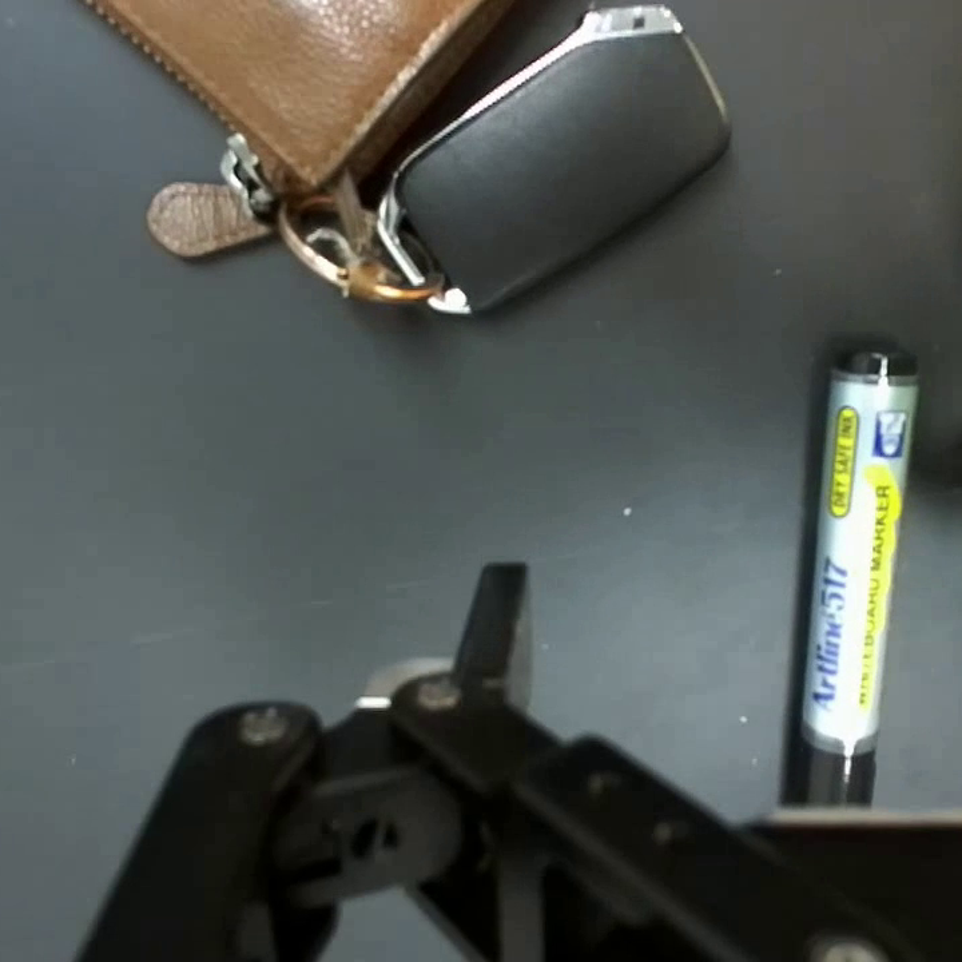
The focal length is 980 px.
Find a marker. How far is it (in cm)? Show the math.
Location: (874, 378)
Edges: (813, 573), (893, 581)
Size in the image = sqrt((893 - 813)^2 + (581 - 573)^2) = 80 px
True size: about 1.7 cm
Depth = focal length * true size / size in the image = 980 * 1.7 / 80 = 20.8 cm
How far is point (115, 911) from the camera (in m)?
0.082
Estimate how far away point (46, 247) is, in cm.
20.4
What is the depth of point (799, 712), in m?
0.243
